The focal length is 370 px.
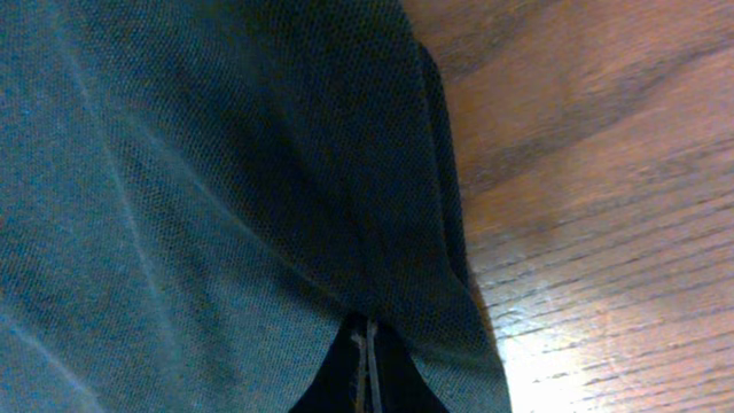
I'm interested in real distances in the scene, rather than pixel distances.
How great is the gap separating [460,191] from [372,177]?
0.80 inches

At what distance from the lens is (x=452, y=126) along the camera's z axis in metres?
0.08

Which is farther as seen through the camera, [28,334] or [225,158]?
[28,334]

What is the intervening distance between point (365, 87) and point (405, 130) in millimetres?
12

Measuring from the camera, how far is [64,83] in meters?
0.08

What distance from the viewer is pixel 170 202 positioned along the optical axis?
0.09 meters

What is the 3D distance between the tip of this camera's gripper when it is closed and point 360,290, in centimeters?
1.7

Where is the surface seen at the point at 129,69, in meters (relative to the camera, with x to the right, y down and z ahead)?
(-0.048, -0.028, 0.075)

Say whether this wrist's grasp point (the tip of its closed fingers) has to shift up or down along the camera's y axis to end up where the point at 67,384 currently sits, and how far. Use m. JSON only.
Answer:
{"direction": "down", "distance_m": 0.019}

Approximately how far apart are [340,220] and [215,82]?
0.129ft

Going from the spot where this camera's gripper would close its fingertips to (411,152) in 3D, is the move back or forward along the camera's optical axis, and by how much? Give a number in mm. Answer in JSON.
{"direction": "back", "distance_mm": 18}

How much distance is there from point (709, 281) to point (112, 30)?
0.450ft

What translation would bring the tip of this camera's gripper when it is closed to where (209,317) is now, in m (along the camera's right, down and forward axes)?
(-0.040, -0.006, 0.001)

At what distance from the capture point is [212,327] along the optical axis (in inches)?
3.81

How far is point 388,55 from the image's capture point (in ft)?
0.23

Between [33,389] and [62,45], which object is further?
[33,389]

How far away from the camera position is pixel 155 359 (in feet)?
0.34

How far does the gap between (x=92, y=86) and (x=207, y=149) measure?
0.092 feet

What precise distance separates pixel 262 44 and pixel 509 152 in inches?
2.18

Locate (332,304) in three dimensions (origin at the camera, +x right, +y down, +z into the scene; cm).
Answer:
(-0.8, 2.4, 9.0)

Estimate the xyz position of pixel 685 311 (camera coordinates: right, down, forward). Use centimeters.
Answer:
(7.4, 2.4, 8.4)

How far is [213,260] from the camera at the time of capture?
92mm

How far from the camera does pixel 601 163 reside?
0.08 metres

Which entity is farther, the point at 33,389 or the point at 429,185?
the point at 33,389

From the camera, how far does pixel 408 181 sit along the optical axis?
0.08 metres
